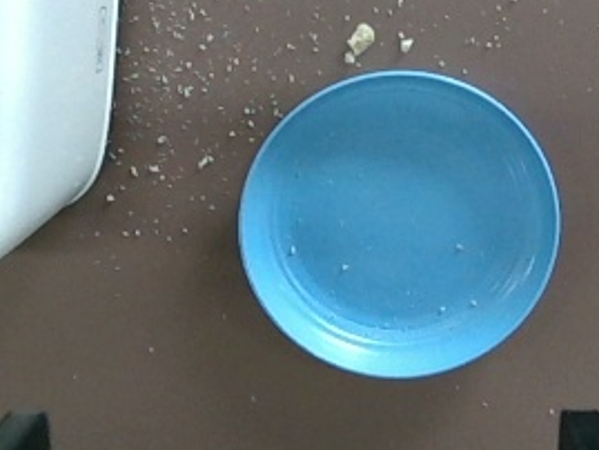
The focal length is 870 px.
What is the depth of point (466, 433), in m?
0.587
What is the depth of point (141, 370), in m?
0.575
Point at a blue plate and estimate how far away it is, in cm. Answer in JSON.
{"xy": [401, 223], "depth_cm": 55.3}
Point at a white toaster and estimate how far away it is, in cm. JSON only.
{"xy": [43, 5], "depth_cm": 39.9}
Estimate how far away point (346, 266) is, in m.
0.558
